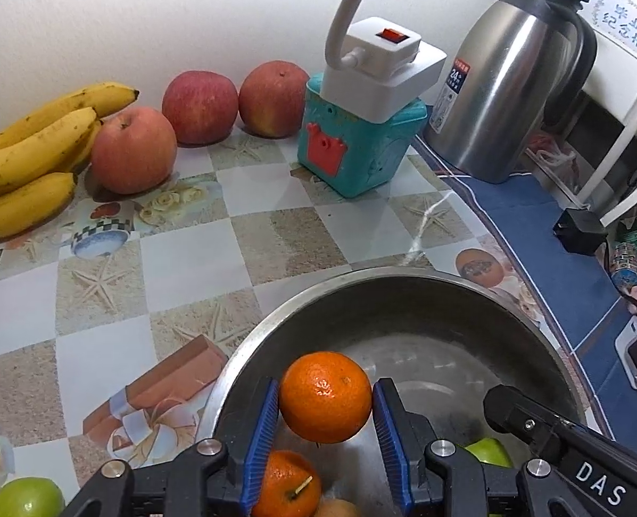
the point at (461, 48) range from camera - 11.6 in
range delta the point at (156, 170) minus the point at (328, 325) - 1.9 in
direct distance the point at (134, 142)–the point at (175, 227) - 2.9 in
